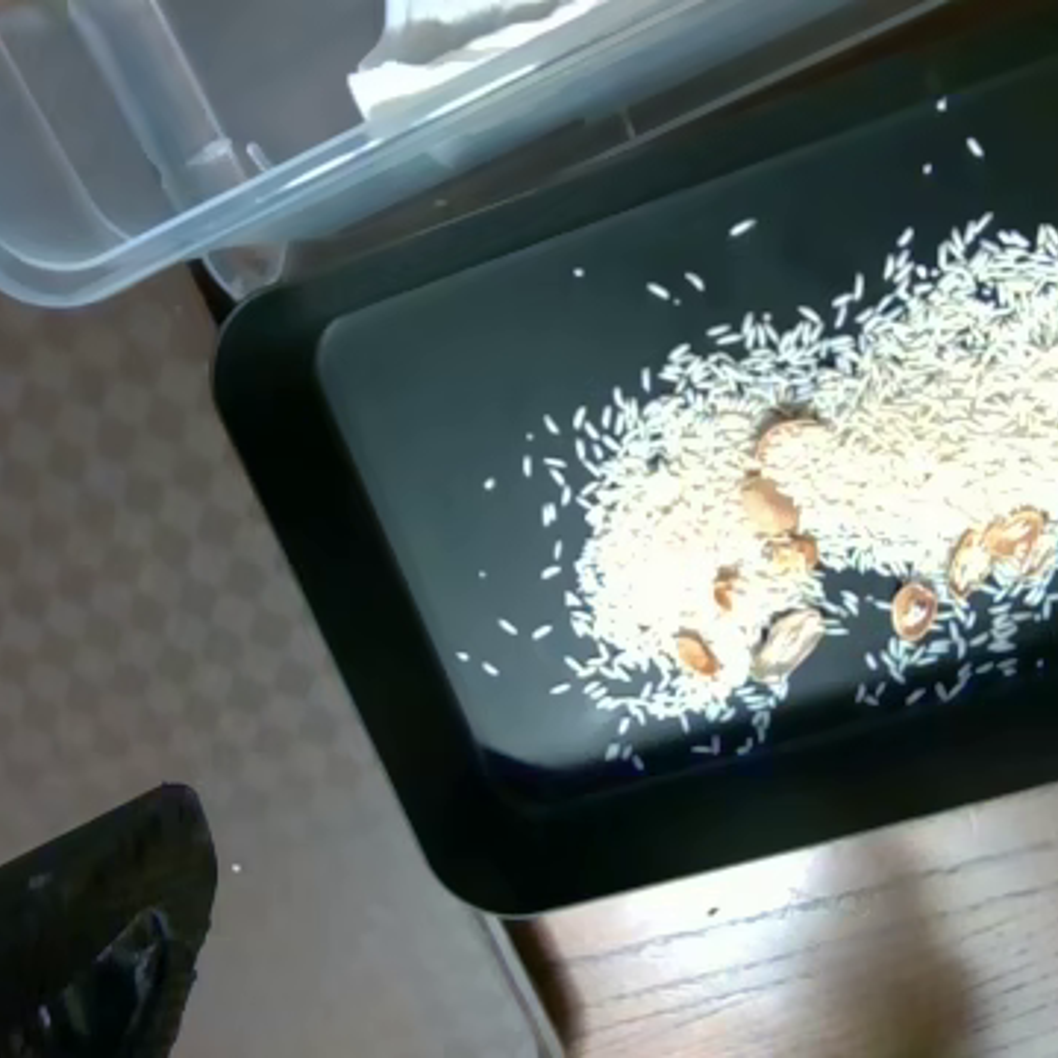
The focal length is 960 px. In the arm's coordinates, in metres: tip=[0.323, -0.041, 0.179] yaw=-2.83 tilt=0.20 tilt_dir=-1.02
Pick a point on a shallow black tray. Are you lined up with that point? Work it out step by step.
Shallow black tray: pixel (395, 365)
Spot straight below the gripper: (705, 494)
Gap right in the image ≈ -0.089 m
Gap up in the image ≈ 0.036 m
Image right, in the arm's axes = (cos(yaw), sin(yaw)) = (cos(-2.83), sin(-2.83)) = (-0.952, -0.307)
Image up, in the arm's axes = (-sin(yaw), cos(yaw)) = (0.307, -0.952)
Move = gap right * image right + gap up * image up = -0.089 * (-0.952, -0.307) + 0.036 * (0.307, -0.952) = (0.096, -0.007) m
Goal = tip + move = (0.323, -0.041) + (0.096, -0.007) = (0.419, -0.048) m
Length of the move = sqrt(0.096^2 + (-0.007)^2) = 0.096 m
Lined up (within 0.02 m)? 0.096 >= 0.02, so no
